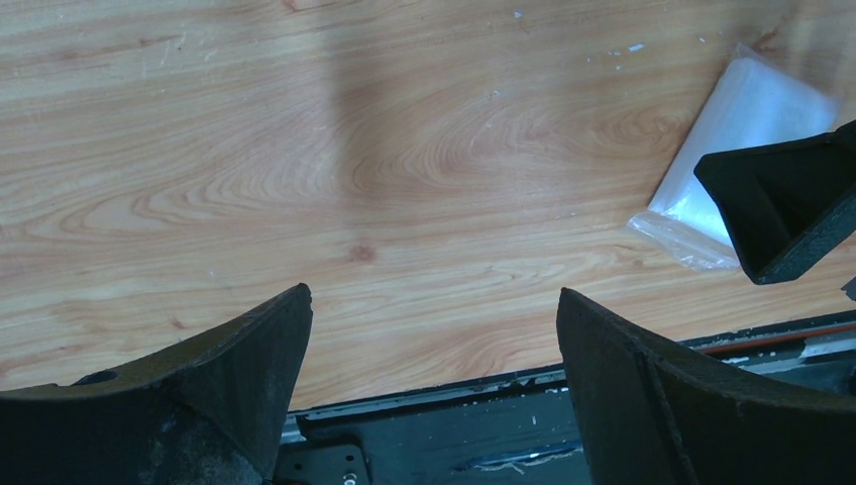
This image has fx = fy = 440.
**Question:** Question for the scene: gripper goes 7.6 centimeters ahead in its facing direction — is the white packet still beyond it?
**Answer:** Yes.

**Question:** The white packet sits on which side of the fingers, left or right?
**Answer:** right

